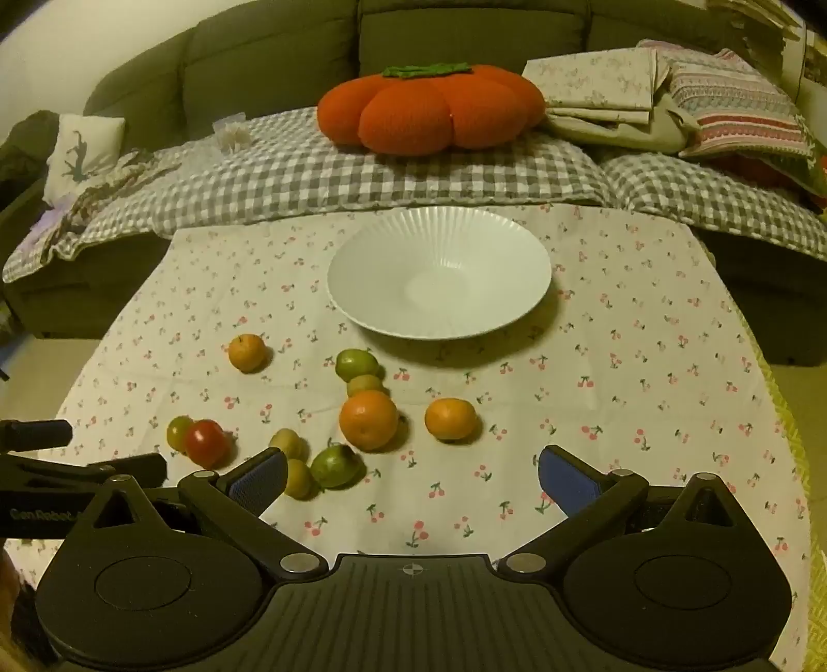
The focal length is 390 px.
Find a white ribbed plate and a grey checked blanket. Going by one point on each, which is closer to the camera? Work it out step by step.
White ribbed plate: at (440, 271), depth ~ 40.2 cm
Grey checked blanket: at (291, 173), depth ~ 51.4 cm
Comparison: 40.2 < 51.4
Closer: white ribbed plate
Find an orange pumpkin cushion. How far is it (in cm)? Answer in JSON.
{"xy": [400, 110], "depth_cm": 43.4}
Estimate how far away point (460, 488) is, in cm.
25.1
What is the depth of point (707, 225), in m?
0.43
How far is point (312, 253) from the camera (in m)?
0.45
